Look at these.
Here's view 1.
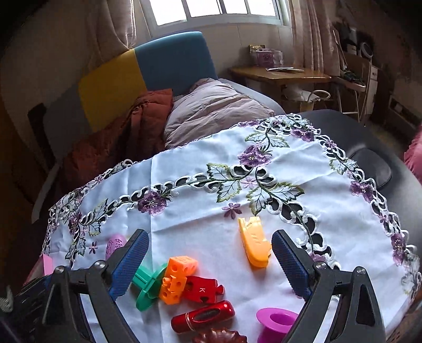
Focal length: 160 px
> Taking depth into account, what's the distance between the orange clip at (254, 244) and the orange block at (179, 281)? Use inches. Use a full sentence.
The 3D distance between the orange clip at (254, 244) and the orange block at (179, 281) comes to 3.9 inches.
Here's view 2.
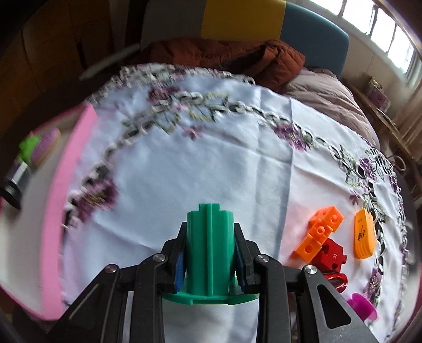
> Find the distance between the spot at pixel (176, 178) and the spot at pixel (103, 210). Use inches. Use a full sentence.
The distance from the spot at pixel (176, 178) to the spot at pixel (103, 210) is 3.3 inches.
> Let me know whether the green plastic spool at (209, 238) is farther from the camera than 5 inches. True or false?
false
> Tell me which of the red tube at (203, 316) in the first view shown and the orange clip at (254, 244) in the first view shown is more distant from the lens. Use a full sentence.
Comparing the orange clip at (254, 244) in the first view shown and the red tube at (203, 316) in the first view shown, the more distant object is the orange clip.
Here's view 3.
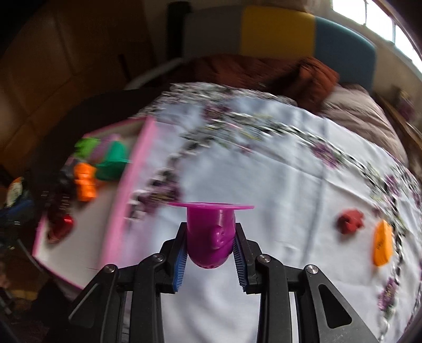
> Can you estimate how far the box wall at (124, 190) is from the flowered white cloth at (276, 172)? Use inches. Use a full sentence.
In the real scene, the flowered white cloth at (276, 172) and the box wall at (124, 190) are separated by 8.1 inches, point to point.
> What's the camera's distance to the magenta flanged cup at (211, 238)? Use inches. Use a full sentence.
Looking through the camera, the magenta flanged cup at (211, 238) is about 3.6 inches away.
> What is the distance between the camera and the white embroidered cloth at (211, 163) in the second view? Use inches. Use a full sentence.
The range from the camera to the white embroidered cloth at (211, 163) in the second view is 7.1 inches.
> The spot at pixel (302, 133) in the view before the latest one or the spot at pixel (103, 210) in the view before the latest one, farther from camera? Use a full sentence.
When the spot at pixel (302, 133) in the view before the latest one and the spot at pixel (103, 210) in the view before the latest one are compared by camera distance, the farther is the spot at pixel (302, 133) in the view before the latest one.
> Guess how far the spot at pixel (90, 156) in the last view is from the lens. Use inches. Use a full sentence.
The depth at the spot at pixel (90, 156) in the last view is 9.6 inches.
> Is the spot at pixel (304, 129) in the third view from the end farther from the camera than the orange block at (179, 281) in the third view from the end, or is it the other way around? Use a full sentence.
As for the spot at pixel (304, 129) in the third view from the end and the orange block at (179, 281) in the third view from the end, the farther away is the spot at pixel (304, 129) in the third view from the end.
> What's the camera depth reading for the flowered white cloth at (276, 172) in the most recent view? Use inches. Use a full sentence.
The distance from the camera to the flowered white cloth at (276, 172) in the most recent view is 8.7 inches.
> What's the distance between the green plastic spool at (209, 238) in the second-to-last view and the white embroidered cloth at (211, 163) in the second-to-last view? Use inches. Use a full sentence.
The estimated distance from the white embroidered cloth at (211, 163) in the second-to-last view to the green plastic spool at (209, 238) in the second-to-last view is 4.3 inches.
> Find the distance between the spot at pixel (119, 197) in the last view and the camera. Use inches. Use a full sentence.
As far as I can tell, the spot at pixel (119, 197) in the last view is 6.9 inches from the camera.
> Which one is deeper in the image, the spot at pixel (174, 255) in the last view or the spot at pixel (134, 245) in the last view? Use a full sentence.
Comparing how far the spot at pixel (134, 245) in the last view and the spot at pixel (174, 255) in the last view are from the camera, the farther is the spot at pixel (134, 245) in the last view.
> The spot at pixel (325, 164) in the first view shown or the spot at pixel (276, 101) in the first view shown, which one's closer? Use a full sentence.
Looking at the spot at pixel (276, 101) in the first view shown and the spot at pixel (325, 164) in the first view shown, the camera sits closer to the spot at pixel (325, 164) in the first view shown.
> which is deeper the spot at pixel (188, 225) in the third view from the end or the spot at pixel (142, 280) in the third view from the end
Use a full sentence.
In terms of distance to the camera, between the spot at pixel (188, 225) in the third view from the end and the spot at pixel (142, 280) in the third view from the end the larger belongs to the spot at pixel (188, 225) in the third view from the end.
